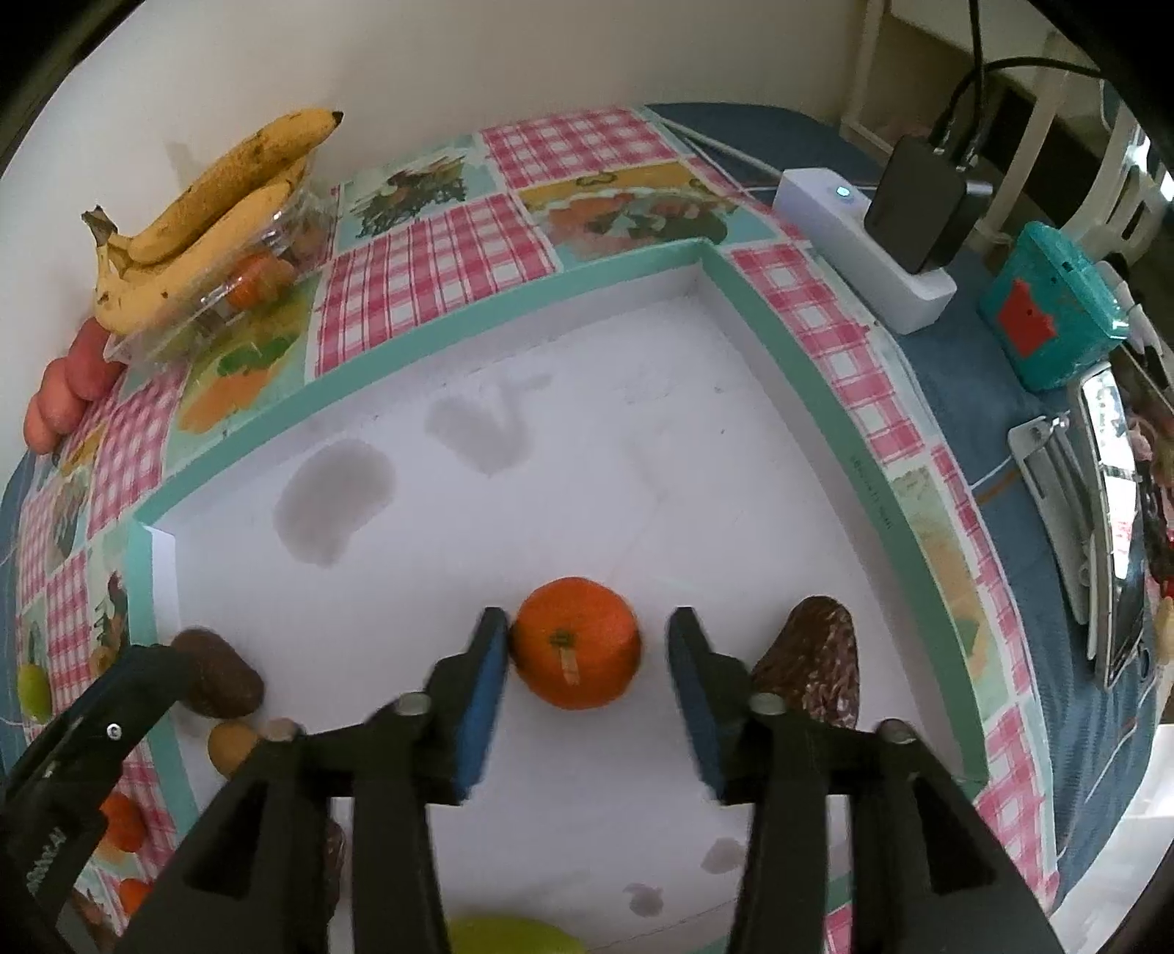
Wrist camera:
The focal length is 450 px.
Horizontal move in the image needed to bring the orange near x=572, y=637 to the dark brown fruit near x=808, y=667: right.
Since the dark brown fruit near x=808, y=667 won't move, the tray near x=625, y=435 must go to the right in the image to meet it.
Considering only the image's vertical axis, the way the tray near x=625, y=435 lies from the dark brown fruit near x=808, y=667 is up.
